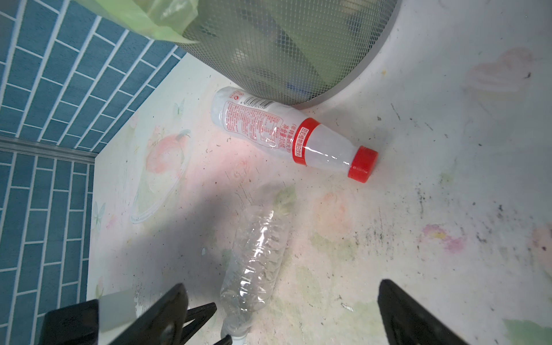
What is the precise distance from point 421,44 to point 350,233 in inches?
7.29

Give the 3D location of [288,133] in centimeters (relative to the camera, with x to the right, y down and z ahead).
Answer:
(0.8, -4.4, 19.6)

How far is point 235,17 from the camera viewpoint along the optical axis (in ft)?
0.419

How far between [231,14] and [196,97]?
0.302 metres

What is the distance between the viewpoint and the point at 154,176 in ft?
1.448

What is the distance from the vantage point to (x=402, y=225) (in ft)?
0.577

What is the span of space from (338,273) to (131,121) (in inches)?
25.65

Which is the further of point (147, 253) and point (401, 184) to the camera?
point (147, 253)

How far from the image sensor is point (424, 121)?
0.177m

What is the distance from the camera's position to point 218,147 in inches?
13.02

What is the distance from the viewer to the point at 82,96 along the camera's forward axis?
511 millimetres

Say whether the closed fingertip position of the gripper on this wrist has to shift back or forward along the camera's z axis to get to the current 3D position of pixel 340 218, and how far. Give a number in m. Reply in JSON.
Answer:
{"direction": "forward", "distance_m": 0.112}

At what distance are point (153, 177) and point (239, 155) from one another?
271mm

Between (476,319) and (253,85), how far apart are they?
0.264 meters

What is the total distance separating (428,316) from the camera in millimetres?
70

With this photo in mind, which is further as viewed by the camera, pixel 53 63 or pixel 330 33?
pixel 53 63

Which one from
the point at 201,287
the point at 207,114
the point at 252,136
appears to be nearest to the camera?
the point at 252,136

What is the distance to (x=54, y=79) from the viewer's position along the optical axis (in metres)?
0.456

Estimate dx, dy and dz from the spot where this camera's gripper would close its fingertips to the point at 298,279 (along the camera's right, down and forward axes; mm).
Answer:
(21, 55, 128)

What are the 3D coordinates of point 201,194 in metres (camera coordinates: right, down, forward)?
(-0.139, 0.023, 0.339)

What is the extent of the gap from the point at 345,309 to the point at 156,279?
0.367 m

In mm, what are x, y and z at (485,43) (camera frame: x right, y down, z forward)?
(170, -107, 161)

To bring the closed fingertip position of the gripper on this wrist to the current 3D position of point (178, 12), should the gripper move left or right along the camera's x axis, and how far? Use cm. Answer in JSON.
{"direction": "left", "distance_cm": 5.6}

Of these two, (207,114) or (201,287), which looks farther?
(207,114)

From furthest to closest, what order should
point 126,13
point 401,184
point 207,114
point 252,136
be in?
point 207,114, point 252,136, point 401,184, point 126,13

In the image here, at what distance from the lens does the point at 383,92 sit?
199 millimetres

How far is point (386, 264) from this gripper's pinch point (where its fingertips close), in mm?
131
